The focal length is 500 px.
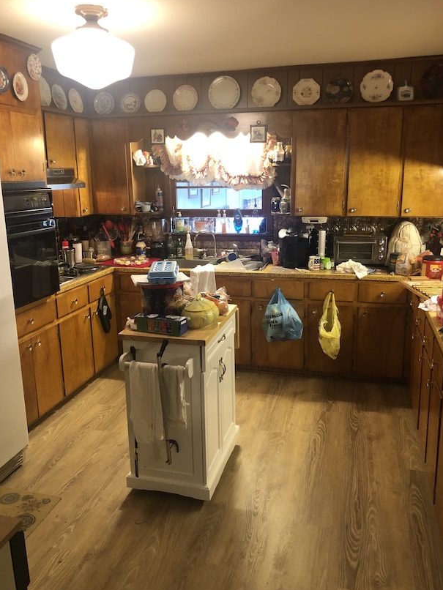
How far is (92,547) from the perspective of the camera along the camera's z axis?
7.64 feet

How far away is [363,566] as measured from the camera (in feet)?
7.24

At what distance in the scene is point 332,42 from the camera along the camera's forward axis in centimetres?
338

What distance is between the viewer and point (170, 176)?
4.64 m

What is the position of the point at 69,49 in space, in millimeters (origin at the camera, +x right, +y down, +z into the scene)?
(-726, -1170, 2390)

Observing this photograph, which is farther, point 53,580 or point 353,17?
point 353,17

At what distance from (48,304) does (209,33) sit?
2.05 metres

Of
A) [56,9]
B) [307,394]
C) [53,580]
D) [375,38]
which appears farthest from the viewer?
[307,394]

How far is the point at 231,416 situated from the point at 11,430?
1278 millimetres

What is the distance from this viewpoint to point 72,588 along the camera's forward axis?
82.6 inches

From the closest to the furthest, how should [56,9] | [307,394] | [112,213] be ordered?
[56,9]
[307,394]
[112,213]

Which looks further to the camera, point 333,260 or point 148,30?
point 333,260

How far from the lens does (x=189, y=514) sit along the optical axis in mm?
2536

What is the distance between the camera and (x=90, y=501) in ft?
8.73

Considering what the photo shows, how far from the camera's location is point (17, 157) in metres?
3.23

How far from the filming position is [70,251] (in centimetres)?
433

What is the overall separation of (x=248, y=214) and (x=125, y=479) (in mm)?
2680

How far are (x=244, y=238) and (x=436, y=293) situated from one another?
6.56 feet

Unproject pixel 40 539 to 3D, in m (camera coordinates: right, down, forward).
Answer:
(-0.86, 1.16, 2.38)

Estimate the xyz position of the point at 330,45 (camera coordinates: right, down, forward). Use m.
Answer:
(0.75, -1.71, 3.46)

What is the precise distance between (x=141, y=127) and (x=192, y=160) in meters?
0.53

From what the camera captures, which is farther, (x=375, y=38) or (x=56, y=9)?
(x=375, y=38)

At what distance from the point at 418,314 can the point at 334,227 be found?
1.43 m
